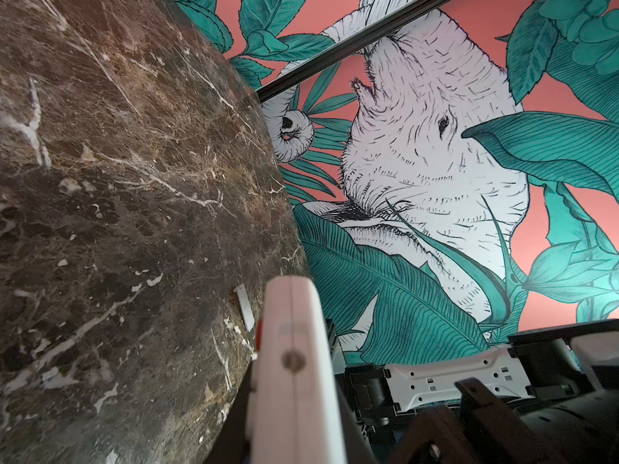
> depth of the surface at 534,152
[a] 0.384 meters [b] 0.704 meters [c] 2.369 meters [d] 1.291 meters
b
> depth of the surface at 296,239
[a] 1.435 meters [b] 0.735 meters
b
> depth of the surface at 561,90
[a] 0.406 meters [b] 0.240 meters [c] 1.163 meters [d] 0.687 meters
d
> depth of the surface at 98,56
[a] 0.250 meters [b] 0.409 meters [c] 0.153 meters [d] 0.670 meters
a
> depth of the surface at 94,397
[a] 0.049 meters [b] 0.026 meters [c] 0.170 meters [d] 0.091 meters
c
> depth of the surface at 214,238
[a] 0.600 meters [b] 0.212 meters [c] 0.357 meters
c
